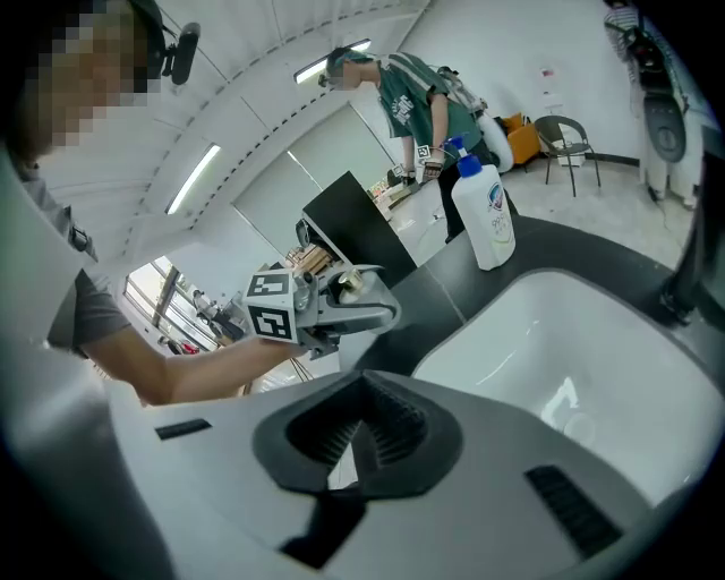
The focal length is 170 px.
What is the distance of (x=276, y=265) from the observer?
3.461 meters

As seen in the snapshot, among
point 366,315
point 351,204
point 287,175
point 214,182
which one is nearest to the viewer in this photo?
point 366,315

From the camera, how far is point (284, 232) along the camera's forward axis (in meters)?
3.635

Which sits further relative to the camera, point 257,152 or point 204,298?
point 204,298

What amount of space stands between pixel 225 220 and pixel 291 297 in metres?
4.430

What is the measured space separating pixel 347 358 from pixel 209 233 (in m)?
4.680

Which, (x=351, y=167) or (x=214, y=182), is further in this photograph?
(x=351, y=167)

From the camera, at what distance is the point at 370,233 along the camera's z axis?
100.5 cm

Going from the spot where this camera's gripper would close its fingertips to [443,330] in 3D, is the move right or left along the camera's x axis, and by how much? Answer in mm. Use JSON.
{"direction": "right", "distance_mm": 125}

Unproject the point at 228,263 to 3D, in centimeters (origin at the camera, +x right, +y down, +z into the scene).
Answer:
(-317.2, -56.4, 345.0)

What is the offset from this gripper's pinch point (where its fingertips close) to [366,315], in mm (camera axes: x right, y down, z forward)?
(12, -19, 94)

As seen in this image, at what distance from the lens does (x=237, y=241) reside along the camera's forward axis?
11.036 ft

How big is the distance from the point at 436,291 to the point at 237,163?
4.195m

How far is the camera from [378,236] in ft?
3.369

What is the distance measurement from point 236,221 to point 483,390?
4529 mm

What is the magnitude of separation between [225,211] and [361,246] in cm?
390.5

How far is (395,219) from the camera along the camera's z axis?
119.29 inches

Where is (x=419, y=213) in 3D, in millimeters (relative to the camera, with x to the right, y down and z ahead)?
(901, -1150, 2480)

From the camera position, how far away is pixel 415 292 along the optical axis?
0.320 meters

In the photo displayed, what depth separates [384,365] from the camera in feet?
0.828

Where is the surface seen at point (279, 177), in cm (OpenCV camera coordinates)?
(-178.3, -237.2, 311.7)

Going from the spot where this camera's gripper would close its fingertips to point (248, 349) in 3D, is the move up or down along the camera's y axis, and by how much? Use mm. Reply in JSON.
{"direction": "down", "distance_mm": 46}

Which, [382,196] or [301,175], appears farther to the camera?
[382,196]

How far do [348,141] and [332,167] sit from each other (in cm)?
68.0

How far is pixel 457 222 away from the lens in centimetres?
120.7

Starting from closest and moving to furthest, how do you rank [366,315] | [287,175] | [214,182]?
[366,315], [214,182], [287,175]

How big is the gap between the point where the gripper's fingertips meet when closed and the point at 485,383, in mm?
162
